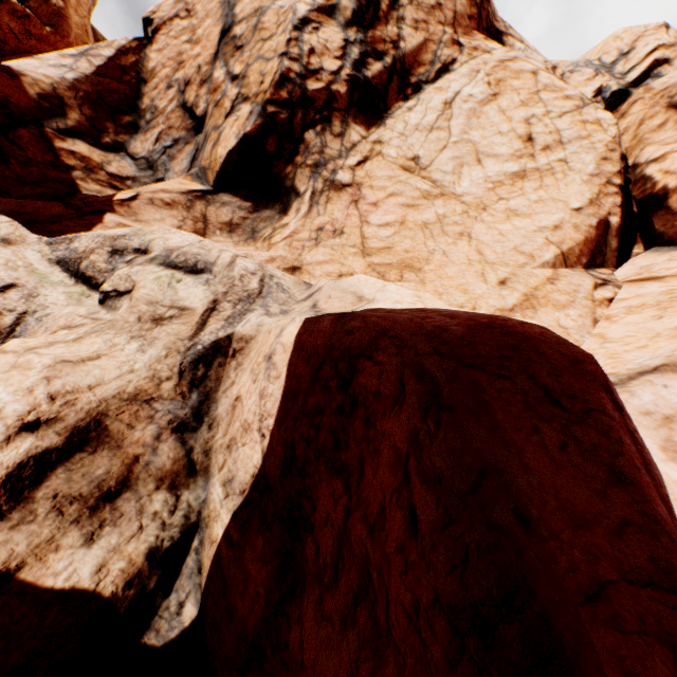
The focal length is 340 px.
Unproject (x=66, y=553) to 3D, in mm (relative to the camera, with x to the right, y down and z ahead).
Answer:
(-2309, 1825, 2869)

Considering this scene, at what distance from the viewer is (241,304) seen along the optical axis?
14.5 feet

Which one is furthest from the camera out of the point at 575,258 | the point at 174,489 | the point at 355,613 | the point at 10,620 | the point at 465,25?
the point at 465,25

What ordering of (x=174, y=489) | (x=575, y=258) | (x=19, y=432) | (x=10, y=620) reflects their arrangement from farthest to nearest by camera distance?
(x=575, y=258)
(x=174, y=489)
(x=19, y=432)
(x=10, y=620)

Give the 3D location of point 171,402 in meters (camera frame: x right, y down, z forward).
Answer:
(-1.82, 0.70, 3.71)

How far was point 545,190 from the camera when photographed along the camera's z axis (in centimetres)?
1212

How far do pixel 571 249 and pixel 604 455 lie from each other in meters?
11.4

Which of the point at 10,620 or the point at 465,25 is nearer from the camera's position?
the point at 10,620

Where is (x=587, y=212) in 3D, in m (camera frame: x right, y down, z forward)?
(8.49, -4.31, 11.54)

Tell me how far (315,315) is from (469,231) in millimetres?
10004

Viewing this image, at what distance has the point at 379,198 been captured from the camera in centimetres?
1212

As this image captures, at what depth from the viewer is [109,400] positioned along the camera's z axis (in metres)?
3.46

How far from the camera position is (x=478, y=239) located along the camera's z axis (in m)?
11.0

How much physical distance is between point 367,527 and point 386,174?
1354cm

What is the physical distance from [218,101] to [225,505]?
16706 mm

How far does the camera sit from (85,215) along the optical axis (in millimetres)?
9500

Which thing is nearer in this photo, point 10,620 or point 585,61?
point 10,620

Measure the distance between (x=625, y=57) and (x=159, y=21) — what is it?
78.8 feet

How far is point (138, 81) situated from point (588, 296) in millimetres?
22236

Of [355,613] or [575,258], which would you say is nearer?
[355,613]

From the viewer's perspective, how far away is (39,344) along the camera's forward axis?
3.67m

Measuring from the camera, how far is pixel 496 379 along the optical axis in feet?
5.71

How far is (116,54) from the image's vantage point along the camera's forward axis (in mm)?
16750
